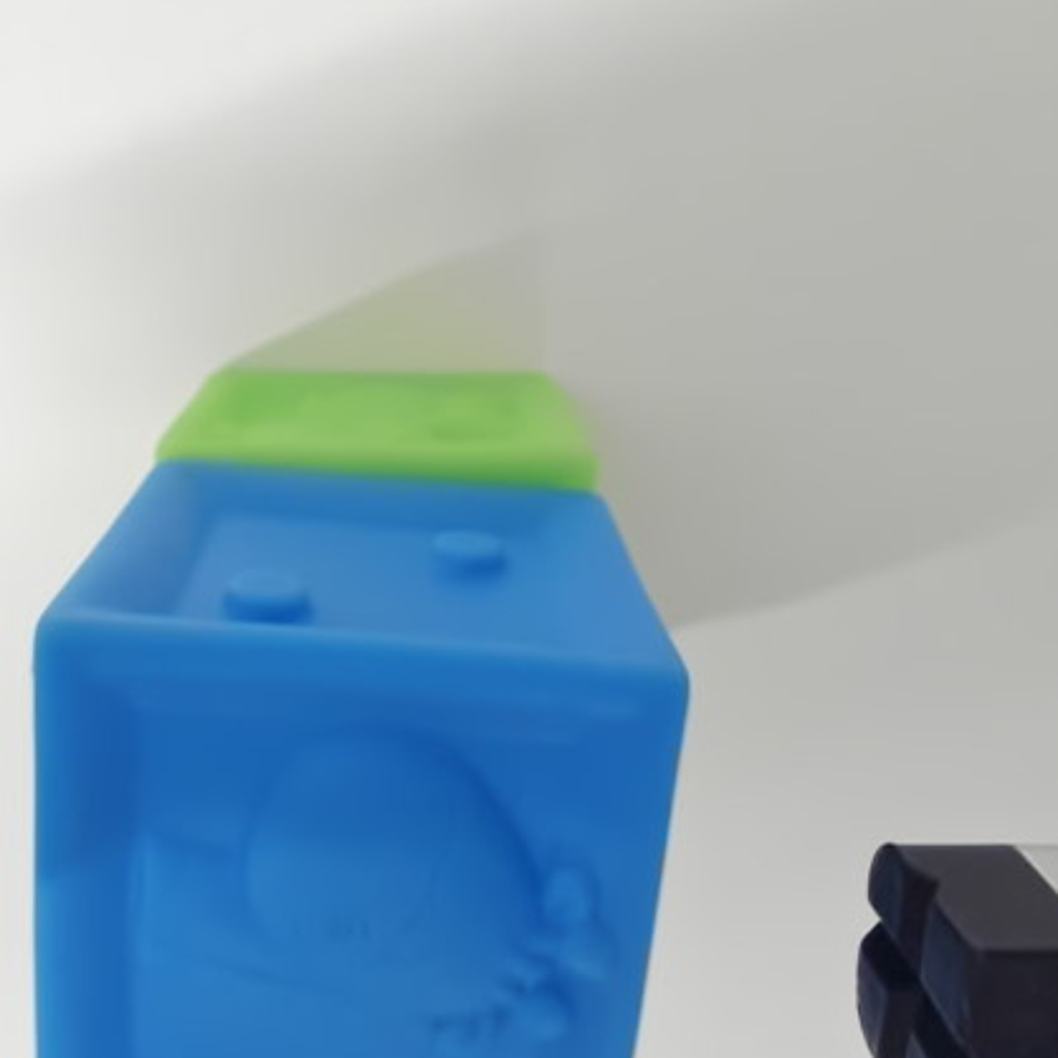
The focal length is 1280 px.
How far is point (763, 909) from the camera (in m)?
0.231
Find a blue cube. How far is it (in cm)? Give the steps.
Position in the image: (360, 720)
Edge pixels: (39, 799), (669, 799)
Apparent span = 669 − 39 = 630 px
Physical span ≈ 5.3 cm
Depth = focal length × physical span ÷ apparent span = 1280 × 5.3 ÷ 630 = 10.8 cm
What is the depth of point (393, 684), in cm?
10.8
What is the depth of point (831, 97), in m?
0.190
